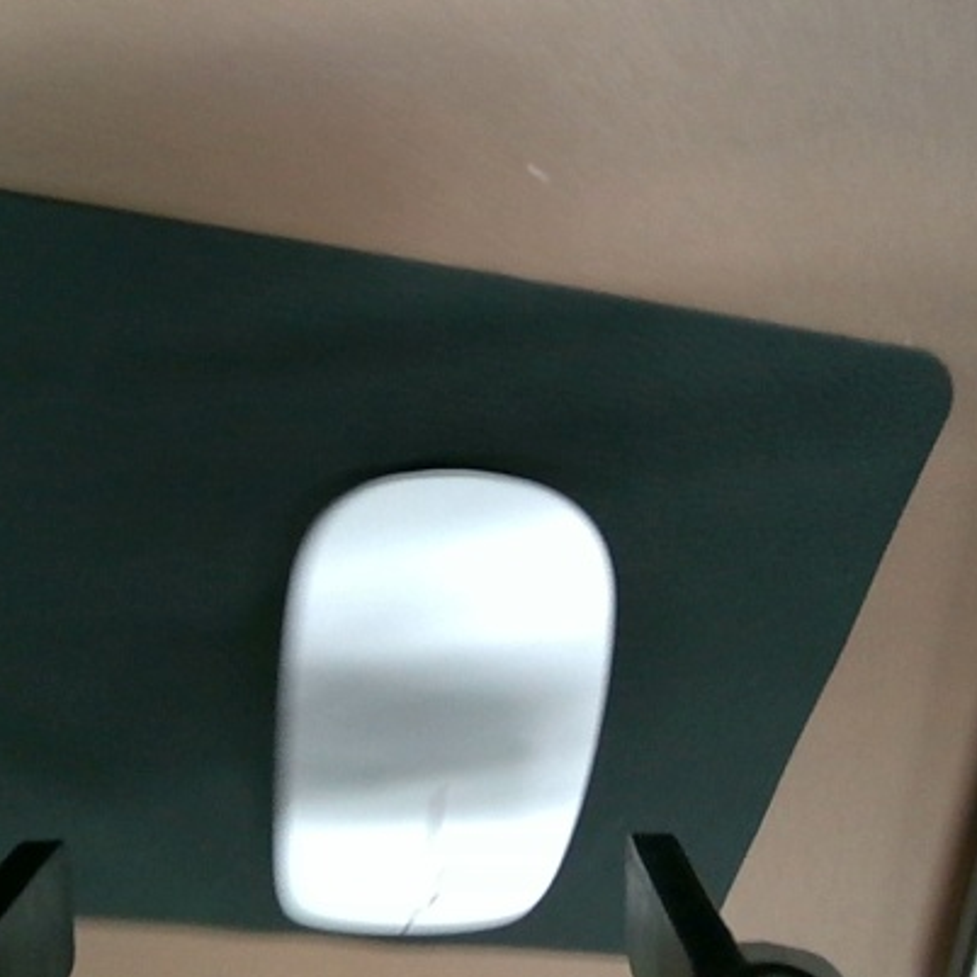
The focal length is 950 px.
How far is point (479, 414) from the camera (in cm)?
16.8
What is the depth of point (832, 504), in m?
0.181
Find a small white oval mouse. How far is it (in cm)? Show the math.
Position in the image: (450, 596)
Endpoints: (281, 691), (601, 716)
Apparent span = √((601 − 281)² + (716 − 691)²) = 321 px
True span ≈ 6.0 cm
Depth = focal length × true span ÷ apparent span = 950 × 6.0 ÷ 321 = 17.8 cm
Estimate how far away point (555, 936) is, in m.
0.231
